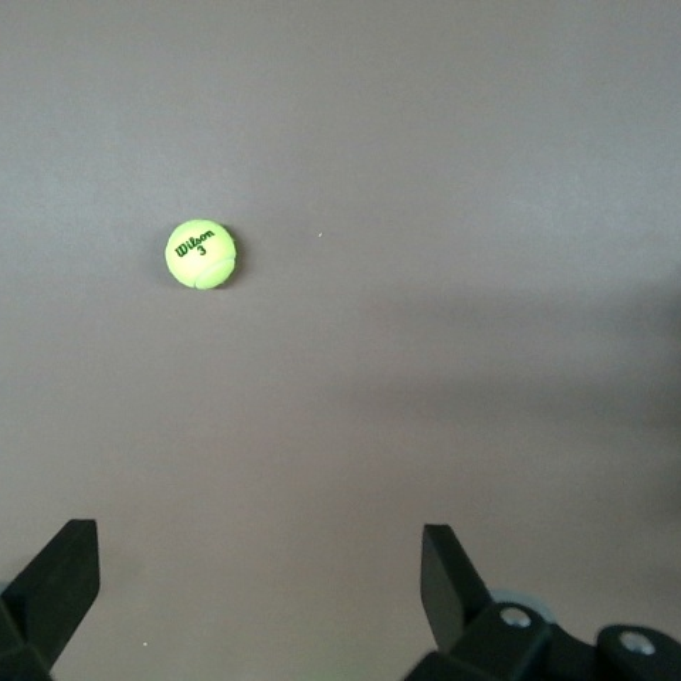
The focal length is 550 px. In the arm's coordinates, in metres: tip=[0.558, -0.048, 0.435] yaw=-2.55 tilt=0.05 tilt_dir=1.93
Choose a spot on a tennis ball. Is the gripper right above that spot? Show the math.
Tennis ball: at (200, 254)
Going straight down, the gripper lands at: (290, 349)
Offset right in the image ≈ -0.083 m
Offset up in the image ≈ 0.101 m
Image right, in the arm's axes = (cos(yaw), sin(yaw)) = (cos(-2.55), sin(-2.55)) = (-0.830, -0.558)
Image up, in the arm's axes = (-sin(yaw), cos(yaw)) = (0.558, -0.830)
Move = offset right · image right + offset up · image up = -0.083 · (-0.830, -0.558) + 0.101 · (0.558, -0.830) = (0.125, -0.038) m
Target = tip + move = (0.558, -0.048) + (0.125, -0.038) = (0.683, -0.086) m
Distance to move = √(0.125² + (-0.038)²) = 0.131 m
Lined up (within 0.02 m)? 0.131 ≥ 0.02, so no
